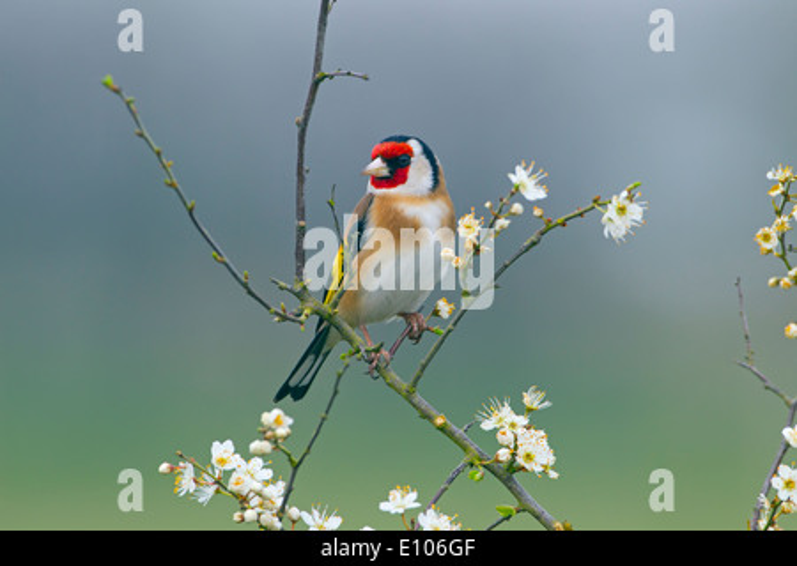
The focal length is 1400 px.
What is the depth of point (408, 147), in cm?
62.2
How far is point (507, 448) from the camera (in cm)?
47.0
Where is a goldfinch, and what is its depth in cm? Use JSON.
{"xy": [385, 253], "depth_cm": 64.9}
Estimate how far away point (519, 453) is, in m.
0.467
